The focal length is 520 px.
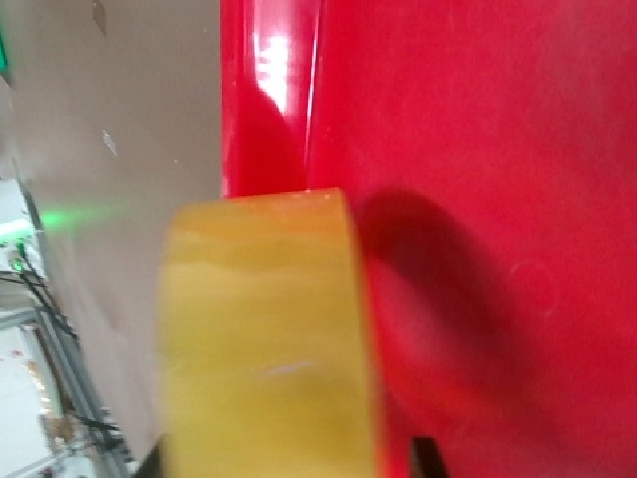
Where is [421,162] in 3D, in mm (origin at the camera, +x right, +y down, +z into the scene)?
(33, -24, 166)

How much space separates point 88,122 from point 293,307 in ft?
1.544

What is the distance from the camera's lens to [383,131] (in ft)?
0.582

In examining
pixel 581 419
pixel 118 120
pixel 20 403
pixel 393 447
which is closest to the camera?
pixel 581 419

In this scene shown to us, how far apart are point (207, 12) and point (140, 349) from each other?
43.8 centimetres

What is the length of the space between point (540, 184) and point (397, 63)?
0.061 m

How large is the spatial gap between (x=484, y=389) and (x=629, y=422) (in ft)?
0.156

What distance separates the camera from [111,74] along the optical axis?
0.417 m

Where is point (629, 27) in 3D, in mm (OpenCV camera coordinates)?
(65, -44, 107)

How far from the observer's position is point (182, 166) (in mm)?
344

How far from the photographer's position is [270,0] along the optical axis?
18.1cm

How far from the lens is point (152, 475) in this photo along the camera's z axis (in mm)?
128

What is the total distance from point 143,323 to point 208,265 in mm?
460

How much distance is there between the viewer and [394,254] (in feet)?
0.617

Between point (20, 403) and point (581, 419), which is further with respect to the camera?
point (20, 403)

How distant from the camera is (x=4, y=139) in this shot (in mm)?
1187

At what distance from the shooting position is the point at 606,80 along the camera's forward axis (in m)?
0.113

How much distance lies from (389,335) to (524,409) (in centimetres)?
6.1

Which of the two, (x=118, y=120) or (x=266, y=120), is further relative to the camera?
(x=118, y=120)

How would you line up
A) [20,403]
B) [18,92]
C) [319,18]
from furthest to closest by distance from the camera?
[20,403], [18,92], [319,18]

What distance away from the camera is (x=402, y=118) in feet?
0.552

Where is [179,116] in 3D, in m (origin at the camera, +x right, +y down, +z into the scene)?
(-0.086, -0.075, 0.327)
